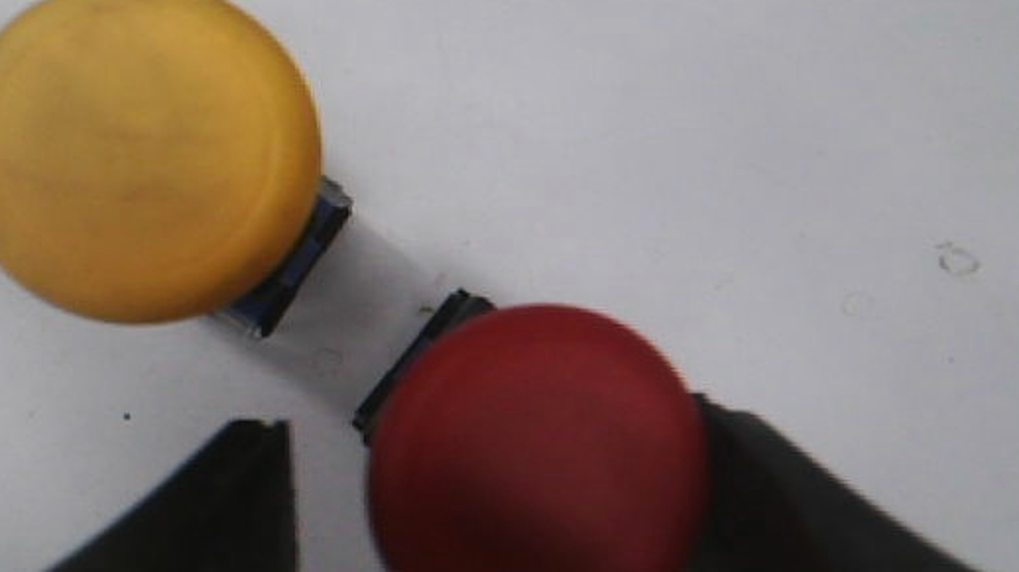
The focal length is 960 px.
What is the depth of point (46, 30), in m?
0.10
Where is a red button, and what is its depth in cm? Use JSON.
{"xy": [541, 476], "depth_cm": 10.7}
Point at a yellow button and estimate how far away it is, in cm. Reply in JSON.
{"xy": [138, 132], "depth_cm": 10.4}
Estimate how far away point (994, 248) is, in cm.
20.1
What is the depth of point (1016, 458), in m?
0.20
